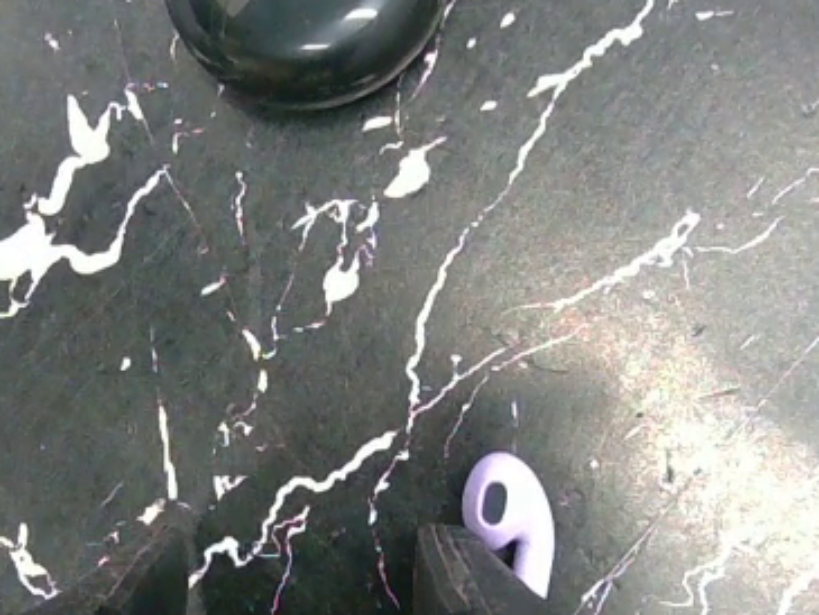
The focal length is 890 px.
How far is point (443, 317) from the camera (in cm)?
15.3
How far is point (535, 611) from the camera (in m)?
0.102
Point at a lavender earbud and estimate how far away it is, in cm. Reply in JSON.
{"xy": [503, 506], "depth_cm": 14.8}
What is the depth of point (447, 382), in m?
0.153
